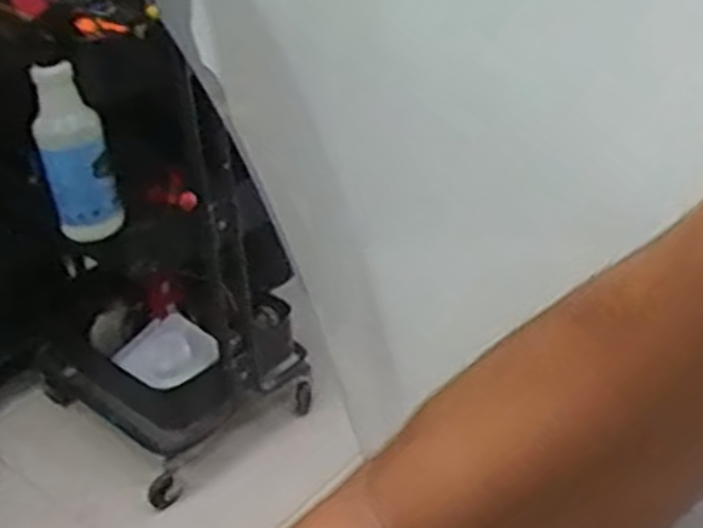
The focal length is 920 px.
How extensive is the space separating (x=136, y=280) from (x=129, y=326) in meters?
0.12

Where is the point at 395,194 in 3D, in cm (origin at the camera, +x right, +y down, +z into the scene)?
(7.4, -11.6, 153.9)

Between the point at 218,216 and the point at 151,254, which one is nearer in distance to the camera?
the point at 218,216

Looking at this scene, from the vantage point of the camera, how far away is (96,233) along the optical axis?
4.341 ft

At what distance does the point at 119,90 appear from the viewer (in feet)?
4.18

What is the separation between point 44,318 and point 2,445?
0.844ft

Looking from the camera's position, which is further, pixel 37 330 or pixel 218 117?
pixel 37 330

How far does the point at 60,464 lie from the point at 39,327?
27.9cm

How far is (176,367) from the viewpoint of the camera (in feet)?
5.05

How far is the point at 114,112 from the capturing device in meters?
1.32

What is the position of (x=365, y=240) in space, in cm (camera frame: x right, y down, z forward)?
(2.4, -4.0, 156.5)

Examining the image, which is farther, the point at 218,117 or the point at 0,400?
the point at 0,400

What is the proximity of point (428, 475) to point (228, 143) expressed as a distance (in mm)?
1144

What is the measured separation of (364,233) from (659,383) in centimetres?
134.0

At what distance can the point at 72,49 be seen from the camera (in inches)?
46.30

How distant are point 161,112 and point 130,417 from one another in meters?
0.71

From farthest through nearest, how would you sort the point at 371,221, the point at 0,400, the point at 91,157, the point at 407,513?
the point at 0,400
the point at 371,221
the point at 91,157
the point at 407,513

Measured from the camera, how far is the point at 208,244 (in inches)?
62.40

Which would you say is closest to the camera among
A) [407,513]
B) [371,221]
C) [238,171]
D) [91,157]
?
[407,513]

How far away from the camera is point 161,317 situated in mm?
1733

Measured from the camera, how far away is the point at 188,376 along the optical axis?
1.54 metres

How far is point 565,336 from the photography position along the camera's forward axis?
25.8 centimetres

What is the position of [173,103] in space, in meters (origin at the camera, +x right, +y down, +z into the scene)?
(-0.256, -0.230, 1.321)
